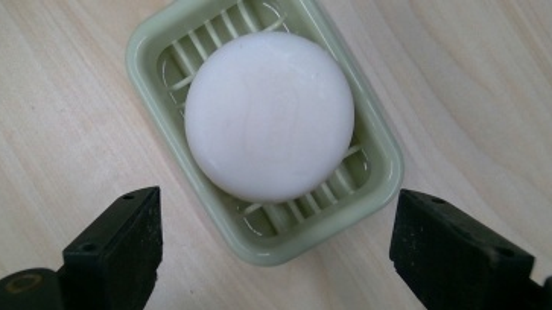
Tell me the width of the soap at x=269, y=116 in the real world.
Close to 0.064 m.
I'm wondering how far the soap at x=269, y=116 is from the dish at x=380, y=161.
~0.057 m
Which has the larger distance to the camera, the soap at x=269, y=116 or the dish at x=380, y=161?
The dish is farther.
